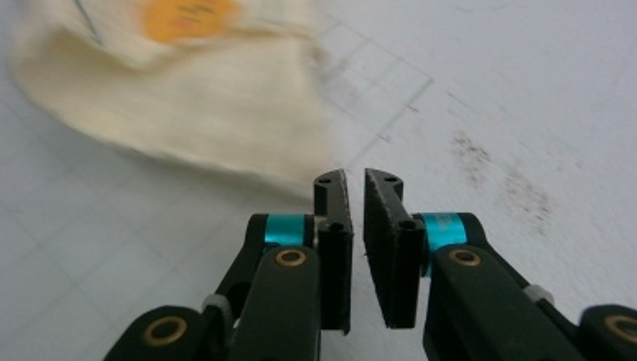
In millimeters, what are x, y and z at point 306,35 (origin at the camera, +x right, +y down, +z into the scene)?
(-6, -73, 182)

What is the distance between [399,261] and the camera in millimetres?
76

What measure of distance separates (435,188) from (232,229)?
0.082 metres

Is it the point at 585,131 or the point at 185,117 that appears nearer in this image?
the point at 185,117

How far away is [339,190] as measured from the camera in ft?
0.301

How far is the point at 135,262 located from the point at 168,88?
7.3 cm

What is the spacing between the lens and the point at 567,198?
151mm

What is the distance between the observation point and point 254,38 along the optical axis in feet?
0.564

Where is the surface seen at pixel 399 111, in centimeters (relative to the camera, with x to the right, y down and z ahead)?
(3.7, -3.2, 16.5)

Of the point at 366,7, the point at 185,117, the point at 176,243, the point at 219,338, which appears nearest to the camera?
the point at 219,338

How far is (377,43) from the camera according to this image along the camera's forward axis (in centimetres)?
18.7

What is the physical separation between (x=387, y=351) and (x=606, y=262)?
96 mm

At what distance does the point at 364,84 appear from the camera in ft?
0.562

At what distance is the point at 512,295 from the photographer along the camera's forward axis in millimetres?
58

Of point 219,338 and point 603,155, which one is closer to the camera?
point 219,338

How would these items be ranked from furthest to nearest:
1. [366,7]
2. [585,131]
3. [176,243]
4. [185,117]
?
1. [366,7]
2. [585,131]
3. [185,117]
4. [176,243]

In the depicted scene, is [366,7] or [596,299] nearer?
[596,299]

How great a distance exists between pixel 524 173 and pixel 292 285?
0.440 ft

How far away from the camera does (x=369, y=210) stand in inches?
3.89

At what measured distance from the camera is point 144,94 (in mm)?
149

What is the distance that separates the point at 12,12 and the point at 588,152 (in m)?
0.280

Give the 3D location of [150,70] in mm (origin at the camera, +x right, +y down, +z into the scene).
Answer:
(-72, -47, 153)

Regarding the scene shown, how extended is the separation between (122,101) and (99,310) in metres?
0.084
